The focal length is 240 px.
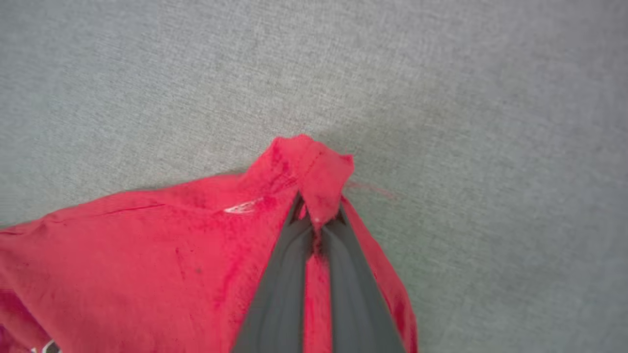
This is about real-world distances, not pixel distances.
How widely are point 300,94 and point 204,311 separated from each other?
0.139 metres

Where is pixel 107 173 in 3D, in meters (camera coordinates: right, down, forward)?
(-0.129, -0.001, 0.147)

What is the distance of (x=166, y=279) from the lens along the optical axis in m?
0.142

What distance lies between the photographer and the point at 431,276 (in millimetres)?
131

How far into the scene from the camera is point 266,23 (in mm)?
136

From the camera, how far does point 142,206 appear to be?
0.468ft

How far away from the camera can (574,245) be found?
124mm

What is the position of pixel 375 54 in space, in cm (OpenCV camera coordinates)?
(3.5, -6.7, 13.2)

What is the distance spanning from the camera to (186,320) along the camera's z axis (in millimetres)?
142

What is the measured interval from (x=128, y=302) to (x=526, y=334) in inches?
9.35

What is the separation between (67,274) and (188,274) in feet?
0.284

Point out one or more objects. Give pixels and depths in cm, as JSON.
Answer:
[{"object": "garment", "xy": [147, 264], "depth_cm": 14.3}]

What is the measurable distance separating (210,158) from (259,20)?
0.279ft

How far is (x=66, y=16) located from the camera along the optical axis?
149mm

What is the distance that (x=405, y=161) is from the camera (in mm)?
130
